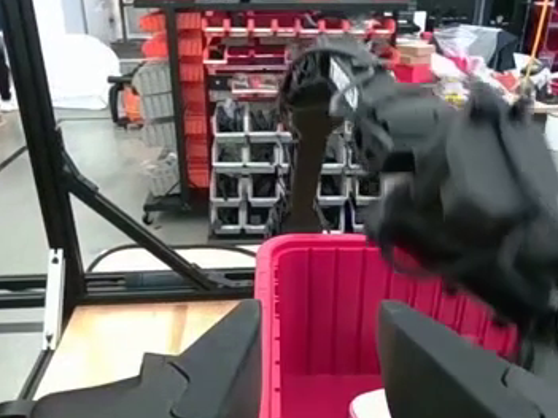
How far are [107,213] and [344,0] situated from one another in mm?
1682

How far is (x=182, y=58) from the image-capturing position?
7.995 ft

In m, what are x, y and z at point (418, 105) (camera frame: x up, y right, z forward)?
(0.079, 0.107, 0.398)

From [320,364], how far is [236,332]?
1.998 ft

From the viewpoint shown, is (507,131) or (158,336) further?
(158,336)

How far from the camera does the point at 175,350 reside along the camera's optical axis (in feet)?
2.37

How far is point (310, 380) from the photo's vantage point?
26.23 inches

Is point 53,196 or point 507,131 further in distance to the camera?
point 53,196

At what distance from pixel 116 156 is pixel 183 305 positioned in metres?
2.91

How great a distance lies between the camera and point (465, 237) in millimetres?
299

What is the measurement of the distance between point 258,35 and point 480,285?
2033mm

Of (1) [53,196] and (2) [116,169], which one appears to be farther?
(2) [116,169]

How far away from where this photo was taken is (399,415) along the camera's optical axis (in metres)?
0.09

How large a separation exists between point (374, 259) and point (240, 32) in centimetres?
180.9

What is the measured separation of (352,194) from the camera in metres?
2.50

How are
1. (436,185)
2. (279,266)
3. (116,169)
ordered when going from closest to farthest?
(436,185), (279,266), (116,169)

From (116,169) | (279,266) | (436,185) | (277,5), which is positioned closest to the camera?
(436,185)

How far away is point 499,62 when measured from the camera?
110.31 inches

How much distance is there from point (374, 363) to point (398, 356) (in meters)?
0.61

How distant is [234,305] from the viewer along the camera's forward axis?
82.7 cm

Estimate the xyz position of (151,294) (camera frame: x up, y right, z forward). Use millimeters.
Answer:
(-139, -206, 821)

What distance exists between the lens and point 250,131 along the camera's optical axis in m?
2.31

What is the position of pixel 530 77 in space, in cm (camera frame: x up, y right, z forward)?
(57.1, 108.9, 226.3)
